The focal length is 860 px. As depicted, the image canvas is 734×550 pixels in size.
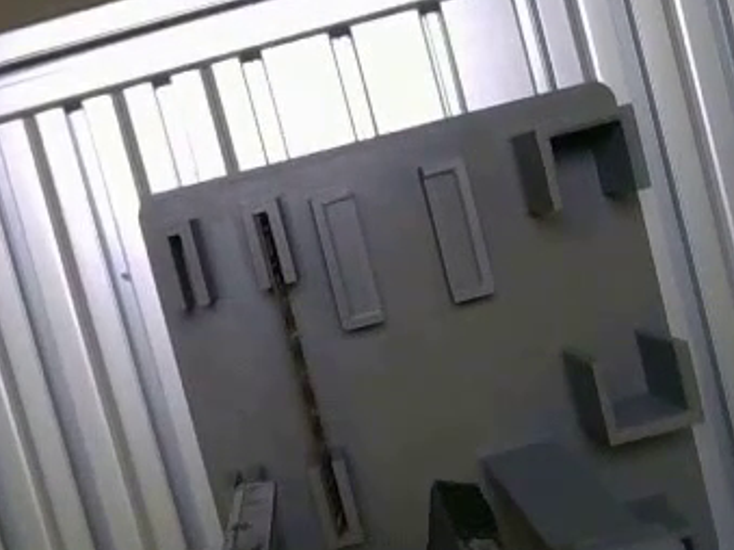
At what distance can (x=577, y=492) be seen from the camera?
0.299 metres

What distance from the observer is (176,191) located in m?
0.356

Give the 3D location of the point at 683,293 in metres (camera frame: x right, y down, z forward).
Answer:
(0.137, 0.008, 0.386)

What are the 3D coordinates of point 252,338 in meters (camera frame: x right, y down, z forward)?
(-0.049, 0.027, 0.361)

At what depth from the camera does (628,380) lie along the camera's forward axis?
1.231ft

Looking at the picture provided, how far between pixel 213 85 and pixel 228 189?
1.83 inches

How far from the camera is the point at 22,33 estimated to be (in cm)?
35.3

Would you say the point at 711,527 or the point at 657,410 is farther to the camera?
the point at 711,527

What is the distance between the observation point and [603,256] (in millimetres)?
371

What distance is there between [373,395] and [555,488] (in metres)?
0.088

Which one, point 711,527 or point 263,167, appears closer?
point 263,167

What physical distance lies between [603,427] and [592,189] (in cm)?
9.9

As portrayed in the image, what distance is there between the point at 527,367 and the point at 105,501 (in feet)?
0.632

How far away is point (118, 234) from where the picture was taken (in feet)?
1.191

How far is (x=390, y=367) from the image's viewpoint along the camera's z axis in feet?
1.202

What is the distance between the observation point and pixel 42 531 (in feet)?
1.197

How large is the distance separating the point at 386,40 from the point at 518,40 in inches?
2.21

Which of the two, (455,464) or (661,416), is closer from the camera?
(661,416)

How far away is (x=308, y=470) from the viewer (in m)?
0.364

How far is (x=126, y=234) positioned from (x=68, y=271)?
0.100 feet

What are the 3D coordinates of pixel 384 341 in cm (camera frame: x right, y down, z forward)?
(0.7, 2.8, 36.5)
